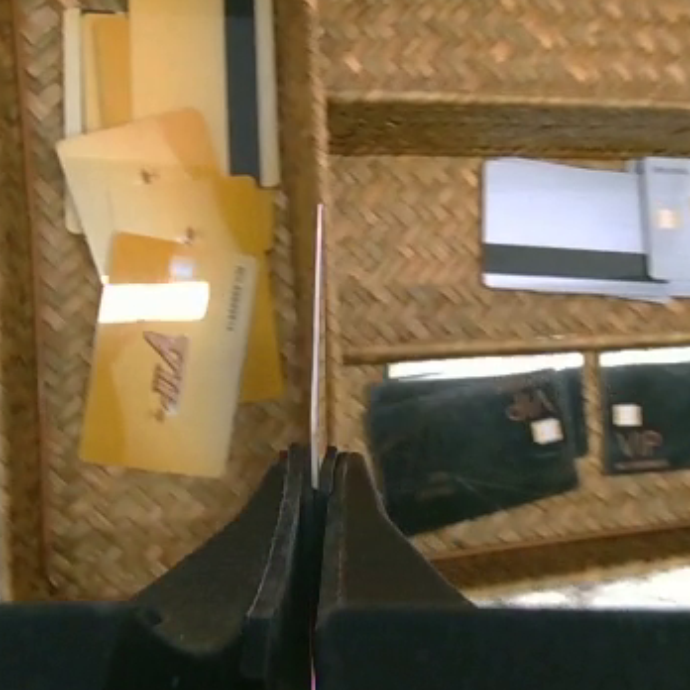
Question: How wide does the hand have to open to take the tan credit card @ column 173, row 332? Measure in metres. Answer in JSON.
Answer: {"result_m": 0.053}

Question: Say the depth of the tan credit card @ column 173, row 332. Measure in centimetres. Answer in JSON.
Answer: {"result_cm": 28.8}

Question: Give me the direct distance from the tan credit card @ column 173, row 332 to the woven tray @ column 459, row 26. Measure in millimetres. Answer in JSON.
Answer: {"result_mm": 175}

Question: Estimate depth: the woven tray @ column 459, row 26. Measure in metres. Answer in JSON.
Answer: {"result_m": 0.325}

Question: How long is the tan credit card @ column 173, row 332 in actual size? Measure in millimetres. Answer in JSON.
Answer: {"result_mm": 84}

